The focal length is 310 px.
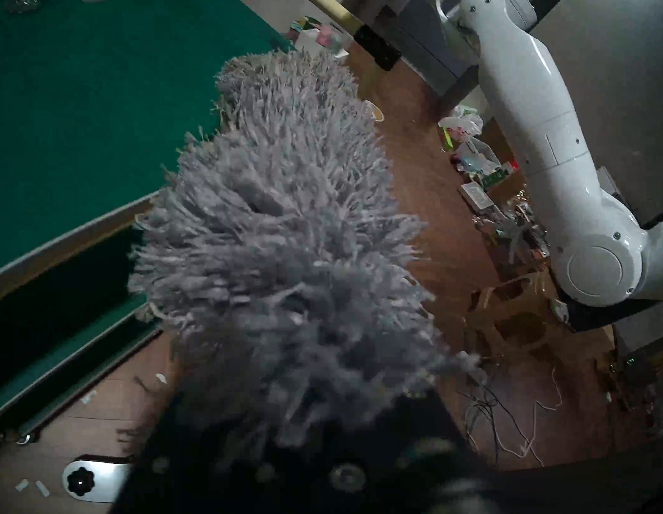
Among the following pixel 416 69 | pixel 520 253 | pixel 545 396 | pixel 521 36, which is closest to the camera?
pixel 521 36

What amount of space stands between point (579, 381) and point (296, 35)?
145.68 inches

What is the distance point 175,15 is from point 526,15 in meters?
0.50

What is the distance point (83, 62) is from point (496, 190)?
3.00 meters

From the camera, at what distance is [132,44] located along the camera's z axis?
12.90 inches

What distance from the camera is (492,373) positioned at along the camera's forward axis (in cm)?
165.3

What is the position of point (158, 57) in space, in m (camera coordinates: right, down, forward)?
(-0.223, -0.259, 0.341)

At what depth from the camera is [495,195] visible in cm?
268.5

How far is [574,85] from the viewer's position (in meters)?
2.69

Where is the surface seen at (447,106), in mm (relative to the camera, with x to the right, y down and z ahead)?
(1336, -1698, 3315)

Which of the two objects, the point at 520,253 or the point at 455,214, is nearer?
the point at 455,214

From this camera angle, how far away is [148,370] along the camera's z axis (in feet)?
2.73

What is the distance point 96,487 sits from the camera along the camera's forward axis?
603 mm

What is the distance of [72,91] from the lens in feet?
0.83

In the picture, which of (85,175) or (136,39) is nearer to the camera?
(85,175)

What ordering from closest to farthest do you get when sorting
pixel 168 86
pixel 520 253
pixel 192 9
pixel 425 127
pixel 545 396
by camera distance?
pixel 168 86, pixel 192 9, pixel 545 396, pixel 520 253, pixel 425 127

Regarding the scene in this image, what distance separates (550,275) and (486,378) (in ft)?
2.09

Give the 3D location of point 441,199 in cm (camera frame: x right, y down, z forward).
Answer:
(83.1, -43.0, 228.6)

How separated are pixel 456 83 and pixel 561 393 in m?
3.26

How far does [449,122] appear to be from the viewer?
9.950 ft

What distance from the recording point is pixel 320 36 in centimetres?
170.8

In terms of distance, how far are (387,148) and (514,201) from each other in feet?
5.30

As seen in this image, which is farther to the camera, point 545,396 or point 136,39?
point 545,396
